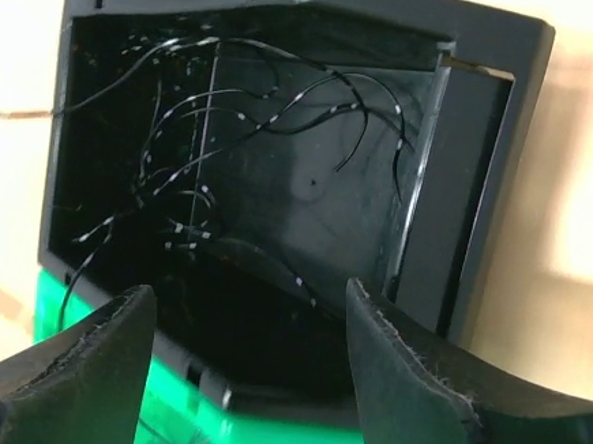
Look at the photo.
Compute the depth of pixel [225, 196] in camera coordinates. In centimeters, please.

26.4 centimeters.

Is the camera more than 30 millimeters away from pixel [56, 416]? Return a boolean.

True

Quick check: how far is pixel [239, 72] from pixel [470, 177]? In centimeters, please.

14.5 centimeters.

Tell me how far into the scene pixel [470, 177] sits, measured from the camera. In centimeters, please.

14.6 centimeters.

